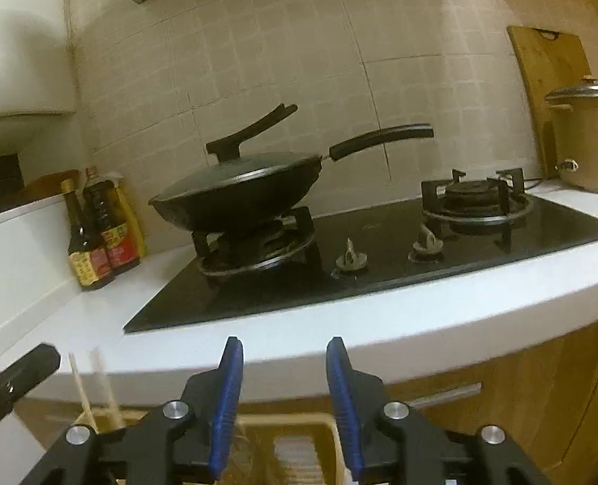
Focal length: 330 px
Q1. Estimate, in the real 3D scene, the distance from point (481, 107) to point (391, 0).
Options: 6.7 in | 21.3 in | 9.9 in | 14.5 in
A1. 14.5 in

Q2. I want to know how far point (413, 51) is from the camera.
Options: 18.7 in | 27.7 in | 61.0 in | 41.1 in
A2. 27.7 in

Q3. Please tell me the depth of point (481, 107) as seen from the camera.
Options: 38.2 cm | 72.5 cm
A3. 72.5 cm

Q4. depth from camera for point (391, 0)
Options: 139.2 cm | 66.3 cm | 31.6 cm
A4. 66.3 cm

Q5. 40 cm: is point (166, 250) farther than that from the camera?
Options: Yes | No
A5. Yes

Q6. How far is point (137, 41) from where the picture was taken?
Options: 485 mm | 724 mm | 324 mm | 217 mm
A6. 724 mm

